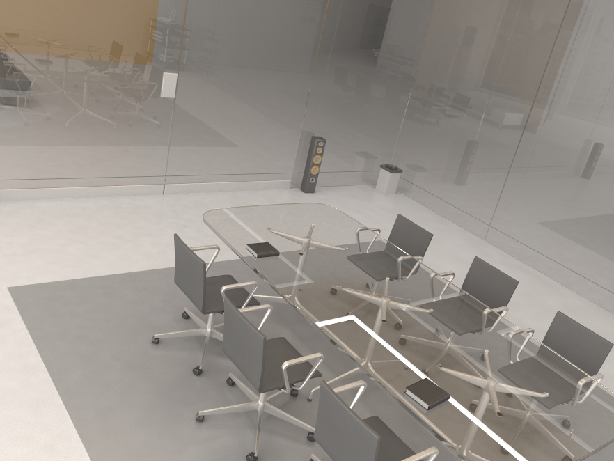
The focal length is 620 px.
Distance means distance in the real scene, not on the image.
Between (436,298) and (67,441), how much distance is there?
96.2 inches

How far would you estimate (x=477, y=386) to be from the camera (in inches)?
131

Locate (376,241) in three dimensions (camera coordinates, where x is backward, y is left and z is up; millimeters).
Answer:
(-4913, -558, -92)

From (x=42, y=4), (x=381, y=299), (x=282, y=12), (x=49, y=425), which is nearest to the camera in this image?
(x=49, y=425)

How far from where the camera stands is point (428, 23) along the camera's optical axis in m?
8.01

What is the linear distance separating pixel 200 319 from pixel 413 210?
4131mm

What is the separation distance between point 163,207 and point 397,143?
3.65 meters

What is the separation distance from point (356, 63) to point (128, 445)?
5543mm

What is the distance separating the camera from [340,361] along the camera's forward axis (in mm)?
4568

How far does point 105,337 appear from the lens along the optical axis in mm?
4243

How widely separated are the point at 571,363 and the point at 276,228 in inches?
89.1

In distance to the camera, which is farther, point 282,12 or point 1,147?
point 282,12

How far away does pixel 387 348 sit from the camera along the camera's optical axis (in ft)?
11.5

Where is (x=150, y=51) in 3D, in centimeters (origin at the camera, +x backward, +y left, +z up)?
(-603, 152, 174)

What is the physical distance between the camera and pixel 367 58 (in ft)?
25.2

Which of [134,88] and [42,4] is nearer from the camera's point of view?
[42,4]

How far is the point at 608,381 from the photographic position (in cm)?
512

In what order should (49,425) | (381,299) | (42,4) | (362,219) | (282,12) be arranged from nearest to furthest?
(49,425) → (381,299) → (42,4) → (282,12) → (362,219)

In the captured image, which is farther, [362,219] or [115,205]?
[362,219]

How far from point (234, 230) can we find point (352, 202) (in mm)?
3494

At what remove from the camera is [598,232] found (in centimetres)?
645

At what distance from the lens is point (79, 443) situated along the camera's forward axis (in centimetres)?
335

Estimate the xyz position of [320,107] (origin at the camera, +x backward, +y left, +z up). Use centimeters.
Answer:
(-758, -17, 150)
